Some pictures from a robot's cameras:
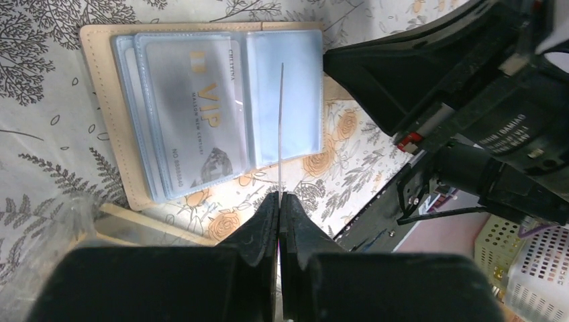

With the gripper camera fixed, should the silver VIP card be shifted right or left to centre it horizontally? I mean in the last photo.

Right.

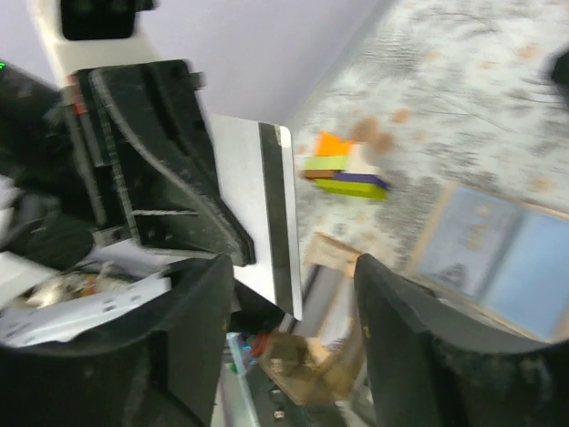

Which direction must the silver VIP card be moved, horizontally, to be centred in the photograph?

Left.

